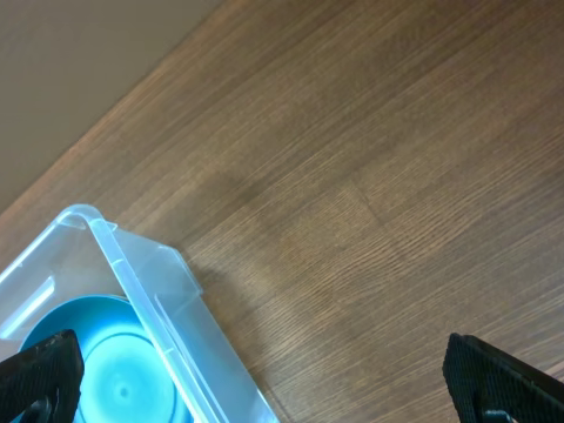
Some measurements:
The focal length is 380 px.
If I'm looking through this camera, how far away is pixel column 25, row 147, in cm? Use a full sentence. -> The z-distance from the camera to pixel column 25, row 147 is 47.9 cm.
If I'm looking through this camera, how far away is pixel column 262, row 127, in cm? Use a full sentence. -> The z-distance from the camera to pixel column 262, row 127 is 42.4 cm.
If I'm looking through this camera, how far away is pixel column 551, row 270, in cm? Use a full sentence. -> The z-distance from the camera to pixel column 551, row 270 is 31.1 cm.
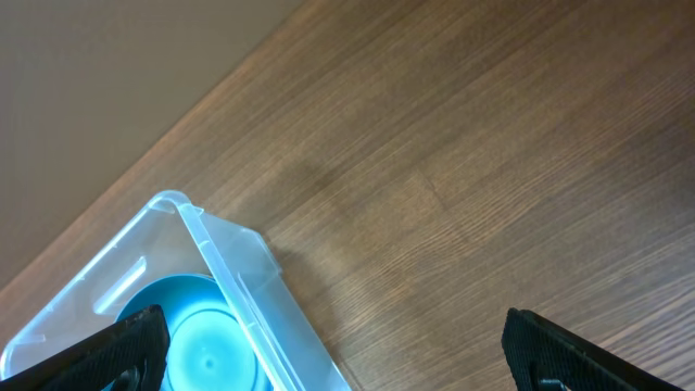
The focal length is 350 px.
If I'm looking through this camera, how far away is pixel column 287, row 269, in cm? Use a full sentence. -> The z-distance from the camera to pixel column 287, row 269 is 41.0 cm.
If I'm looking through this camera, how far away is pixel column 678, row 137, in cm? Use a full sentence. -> The z-distance from the camera to pixel column 678, row 137 is 30.4 cm.
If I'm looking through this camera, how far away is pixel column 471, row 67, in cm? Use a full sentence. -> The z-distance from the camera to pixel column 471, row 67 is 38.1 cm.
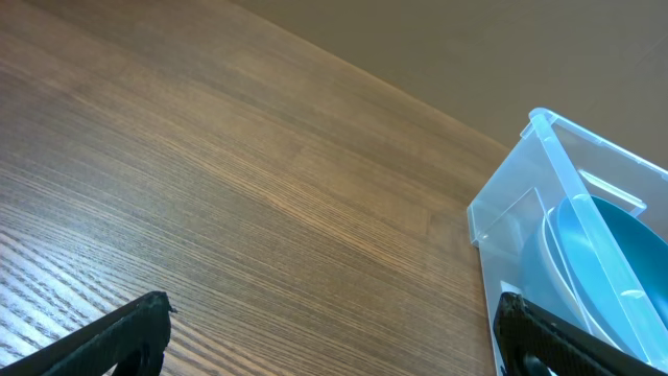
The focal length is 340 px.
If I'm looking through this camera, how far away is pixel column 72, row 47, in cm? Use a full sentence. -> The z-distance from the camera to pixel column 72, row 47 is 34.6 cm.
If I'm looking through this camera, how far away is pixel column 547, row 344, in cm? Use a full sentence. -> The z-distance from the camera to pixel column 547, row 344 is 7.3 cm.
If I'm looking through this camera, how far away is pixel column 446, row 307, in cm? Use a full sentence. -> The z-distance from the camera to pixel column 446, row 307 is 29.8 cm.
